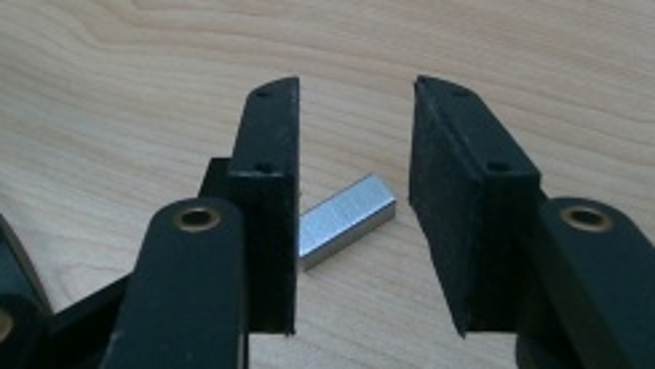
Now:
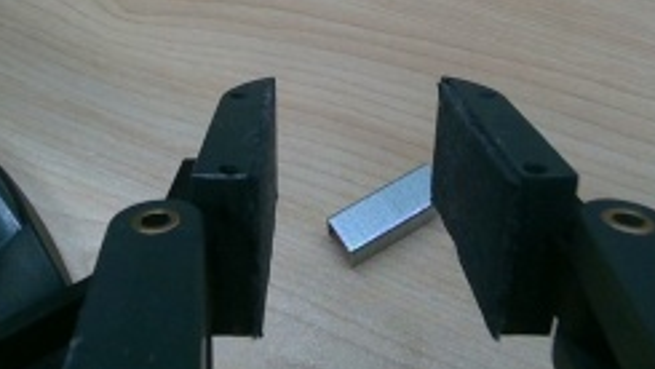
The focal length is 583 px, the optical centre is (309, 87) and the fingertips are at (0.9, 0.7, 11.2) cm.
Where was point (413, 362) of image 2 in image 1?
[364, 358]
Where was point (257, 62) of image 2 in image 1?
[222, 85]
